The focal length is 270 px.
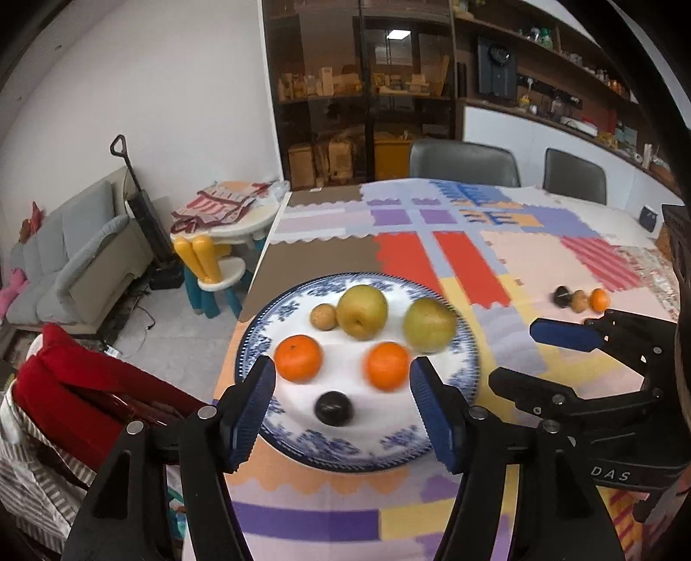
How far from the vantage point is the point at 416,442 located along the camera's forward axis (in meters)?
0.159

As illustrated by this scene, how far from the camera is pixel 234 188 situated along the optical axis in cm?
130.0

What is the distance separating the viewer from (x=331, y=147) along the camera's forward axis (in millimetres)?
1156

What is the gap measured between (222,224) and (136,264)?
39.52 inches

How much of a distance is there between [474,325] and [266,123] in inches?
58.73

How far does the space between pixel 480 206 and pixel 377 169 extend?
0.774 m

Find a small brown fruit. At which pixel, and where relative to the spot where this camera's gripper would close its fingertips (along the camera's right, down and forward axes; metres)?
(323,316), offset (-0.017, -0.013, 0.120)

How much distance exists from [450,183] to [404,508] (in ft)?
2.208

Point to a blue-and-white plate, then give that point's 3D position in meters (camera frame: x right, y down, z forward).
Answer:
(276, 319), at (-0.067, 0.027, 0.264)

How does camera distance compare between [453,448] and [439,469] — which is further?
[439,469]

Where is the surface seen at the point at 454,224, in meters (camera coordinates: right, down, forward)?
(0.194, -0.119, 0.420)

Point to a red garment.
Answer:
[73, 388]

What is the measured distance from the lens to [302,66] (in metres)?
0.917

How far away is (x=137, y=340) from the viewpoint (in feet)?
3.969

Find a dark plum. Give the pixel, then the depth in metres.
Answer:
(332, 408), 0.173 metres

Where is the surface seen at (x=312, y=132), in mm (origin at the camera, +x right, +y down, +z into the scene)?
(-148, -793, 1132)

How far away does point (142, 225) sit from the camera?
132.1 cm

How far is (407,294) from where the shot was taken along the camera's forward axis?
0.921ft

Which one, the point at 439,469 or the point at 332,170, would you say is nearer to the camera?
the point at 439,469

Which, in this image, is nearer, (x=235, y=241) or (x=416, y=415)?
(x=416, y=415)

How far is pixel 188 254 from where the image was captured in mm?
1020
